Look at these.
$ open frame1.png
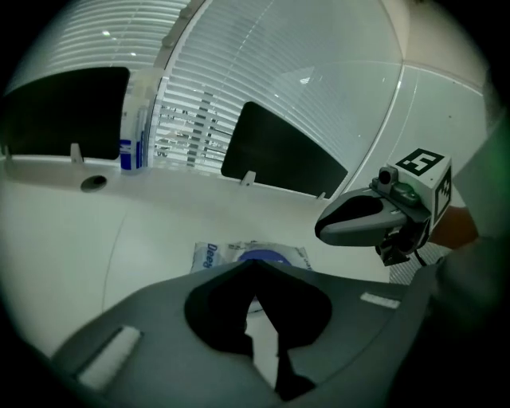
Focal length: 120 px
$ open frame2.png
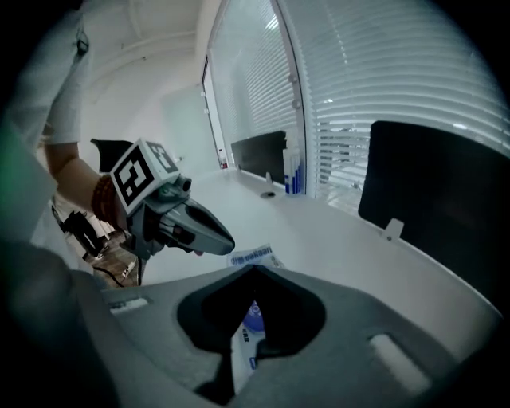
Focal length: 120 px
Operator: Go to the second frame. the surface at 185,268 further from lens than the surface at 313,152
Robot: no
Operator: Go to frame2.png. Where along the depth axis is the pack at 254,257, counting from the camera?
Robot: about 243 mm
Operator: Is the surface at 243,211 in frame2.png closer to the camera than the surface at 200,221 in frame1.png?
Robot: no
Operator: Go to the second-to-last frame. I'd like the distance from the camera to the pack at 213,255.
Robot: about 164 mm
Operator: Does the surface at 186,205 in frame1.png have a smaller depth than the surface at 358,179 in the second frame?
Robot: yes
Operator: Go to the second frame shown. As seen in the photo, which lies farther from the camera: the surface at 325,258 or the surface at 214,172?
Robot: the surface at 214,172
